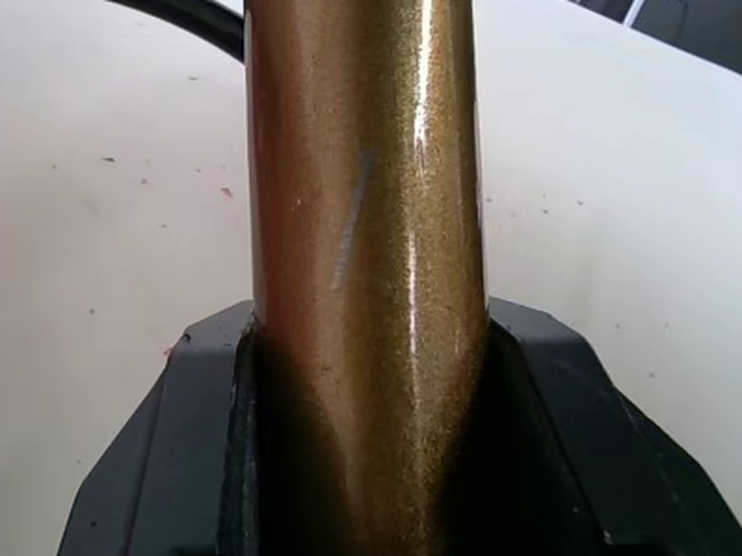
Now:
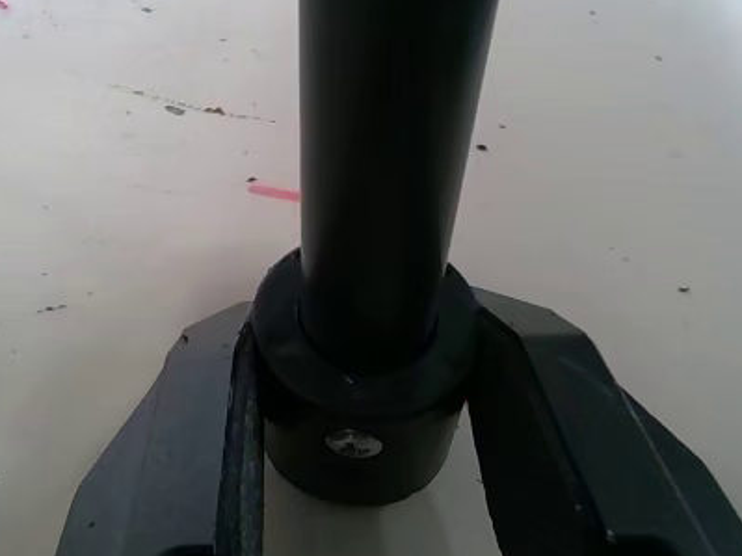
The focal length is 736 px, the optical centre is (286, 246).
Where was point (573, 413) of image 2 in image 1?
on the gripper
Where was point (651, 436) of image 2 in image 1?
on the gripper
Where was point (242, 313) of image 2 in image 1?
on the gripper
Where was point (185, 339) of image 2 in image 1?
on the gripper
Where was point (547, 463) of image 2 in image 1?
on the gripper
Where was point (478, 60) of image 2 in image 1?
on the gripper
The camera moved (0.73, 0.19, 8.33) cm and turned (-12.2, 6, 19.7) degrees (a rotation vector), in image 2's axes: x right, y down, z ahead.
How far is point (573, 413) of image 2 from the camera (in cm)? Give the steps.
Same point in image 1: it moves with the camera, so can't triangulate
Depth by eye: about 6.7 cm
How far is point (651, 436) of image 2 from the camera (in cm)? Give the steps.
Same point in image 1: it moves with the camera, so can't triangulate
Depth by eye: about 6.5 cm
